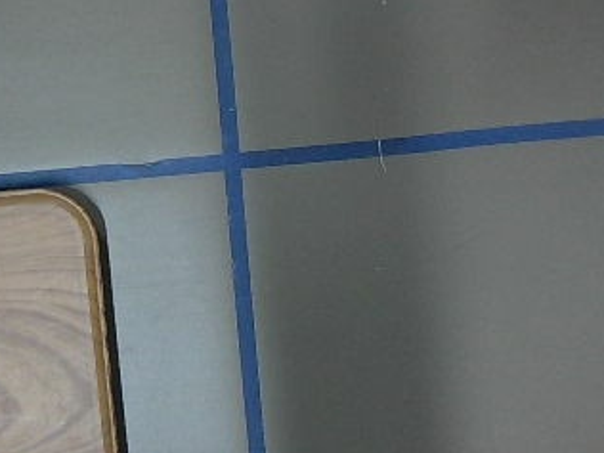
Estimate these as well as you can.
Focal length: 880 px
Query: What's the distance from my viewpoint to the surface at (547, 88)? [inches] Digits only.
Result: 20.7
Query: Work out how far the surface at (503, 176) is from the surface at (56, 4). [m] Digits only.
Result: 0.279
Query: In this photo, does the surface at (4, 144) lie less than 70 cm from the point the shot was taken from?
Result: yes
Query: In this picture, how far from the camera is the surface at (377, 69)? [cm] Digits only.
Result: 51.5
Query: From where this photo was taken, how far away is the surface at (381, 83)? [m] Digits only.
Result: 0.516
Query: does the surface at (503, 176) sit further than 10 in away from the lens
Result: yes
